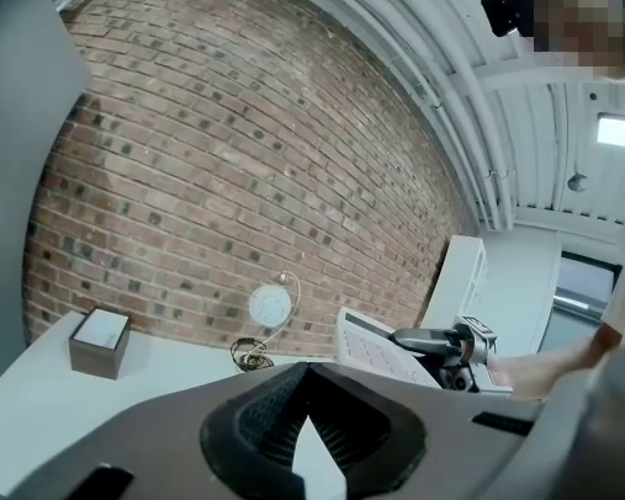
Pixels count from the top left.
1. Now determine: pixel (232,370) or pixel (430,241), which is farther from the camera?
Pixel (430,241), it's more distant.
2. Determine whether pixel (420,158) is located at a distance greater than 2000 mm from the camera. Return a boolean.
False
3. how far pixel (401,267) from pixel (326,250)
No need to be exact.
Approximately 645 mm.
4. how far away is pixel (326,250) from the camera in this shot
No need to be exact.
Close to 844 mm.
